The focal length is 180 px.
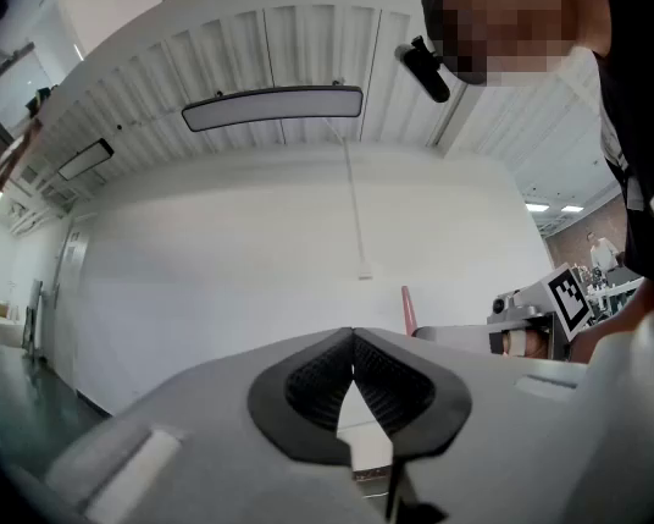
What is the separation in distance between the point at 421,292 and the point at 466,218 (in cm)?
89.9

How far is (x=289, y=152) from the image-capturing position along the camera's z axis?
1689 mm

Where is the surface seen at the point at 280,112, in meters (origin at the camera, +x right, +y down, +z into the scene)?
(-0.360, -1.018, 1.035)

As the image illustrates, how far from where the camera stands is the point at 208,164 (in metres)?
1.70

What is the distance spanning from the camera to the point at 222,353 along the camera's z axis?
112.9 centimetres

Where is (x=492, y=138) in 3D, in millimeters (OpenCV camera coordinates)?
(2086, -1545, 1463)

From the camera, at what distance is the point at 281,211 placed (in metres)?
1.46

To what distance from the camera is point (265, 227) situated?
1.42 metres

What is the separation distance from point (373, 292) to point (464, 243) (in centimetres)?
91.7

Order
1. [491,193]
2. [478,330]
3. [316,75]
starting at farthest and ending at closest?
[491,193] → [316,75] → [478,330]

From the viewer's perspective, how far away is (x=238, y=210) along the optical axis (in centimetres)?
148.2

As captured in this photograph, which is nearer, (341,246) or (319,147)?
(341,246)

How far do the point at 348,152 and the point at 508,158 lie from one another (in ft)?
8.28

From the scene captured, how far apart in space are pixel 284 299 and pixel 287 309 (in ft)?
0.22

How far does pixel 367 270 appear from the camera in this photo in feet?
4.06

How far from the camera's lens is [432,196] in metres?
1.46

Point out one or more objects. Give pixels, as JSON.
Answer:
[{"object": "pink stick", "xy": [408, 309]}]

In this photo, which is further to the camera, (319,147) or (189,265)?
(319,147)
